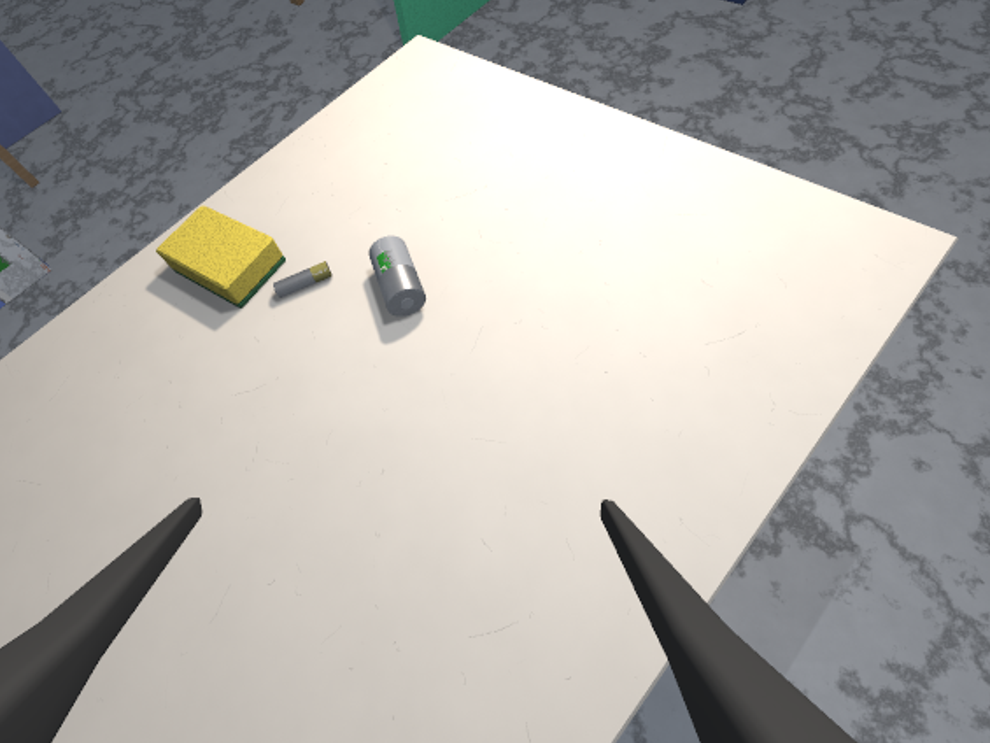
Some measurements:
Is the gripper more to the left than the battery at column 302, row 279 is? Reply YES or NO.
NO
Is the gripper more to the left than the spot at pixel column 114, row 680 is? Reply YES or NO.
NO
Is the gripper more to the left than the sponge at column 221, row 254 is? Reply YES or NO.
NO
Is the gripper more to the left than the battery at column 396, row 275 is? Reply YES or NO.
NO
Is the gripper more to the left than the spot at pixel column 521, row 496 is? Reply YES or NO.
YES
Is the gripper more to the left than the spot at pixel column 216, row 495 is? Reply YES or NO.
NO
